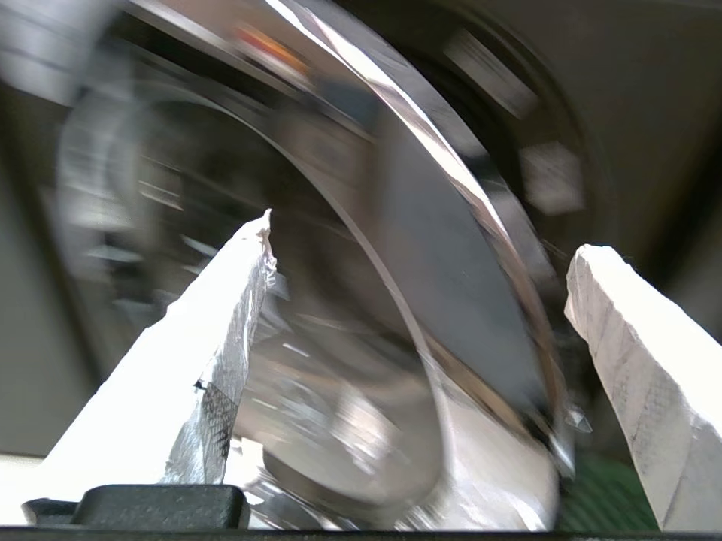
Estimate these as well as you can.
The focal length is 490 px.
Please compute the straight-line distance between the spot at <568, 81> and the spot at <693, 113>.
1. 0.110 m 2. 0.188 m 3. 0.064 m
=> 1. 0.110 m
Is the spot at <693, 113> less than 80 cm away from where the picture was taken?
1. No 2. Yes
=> 2. Yes
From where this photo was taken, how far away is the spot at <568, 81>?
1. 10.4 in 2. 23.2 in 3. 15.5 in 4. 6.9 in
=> 3. 15.5 in
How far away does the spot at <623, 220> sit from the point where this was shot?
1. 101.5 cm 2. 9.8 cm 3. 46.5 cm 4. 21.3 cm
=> 3. 46.5 cm
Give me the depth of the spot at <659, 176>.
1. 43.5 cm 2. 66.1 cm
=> 1. 43.5 cm
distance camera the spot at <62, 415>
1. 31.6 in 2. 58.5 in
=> 1. 31.6 in
